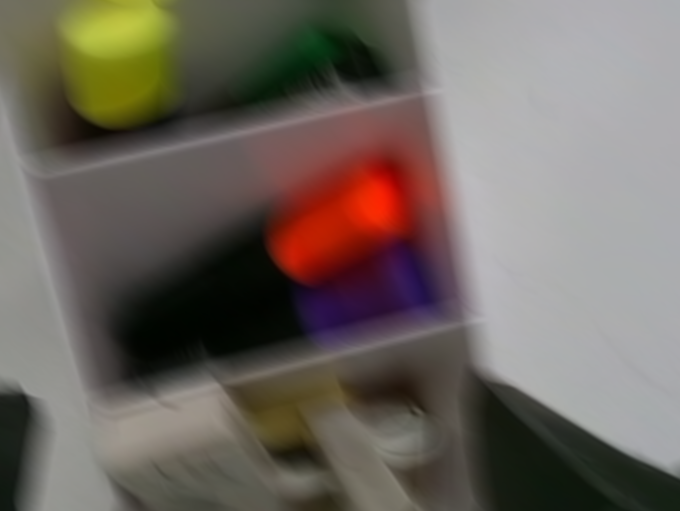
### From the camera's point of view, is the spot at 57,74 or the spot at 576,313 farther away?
The spot at 576,313.

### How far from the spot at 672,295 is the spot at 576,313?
3.7 cm.

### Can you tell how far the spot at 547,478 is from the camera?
11.0 cm.

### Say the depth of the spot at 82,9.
19.7 cm.

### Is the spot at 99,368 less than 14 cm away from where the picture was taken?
No.

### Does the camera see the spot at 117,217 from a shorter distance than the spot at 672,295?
Yes.

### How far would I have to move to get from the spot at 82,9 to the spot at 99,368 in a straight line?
8.8 cm.

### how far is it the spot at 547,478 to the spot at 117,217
13.3 cm.

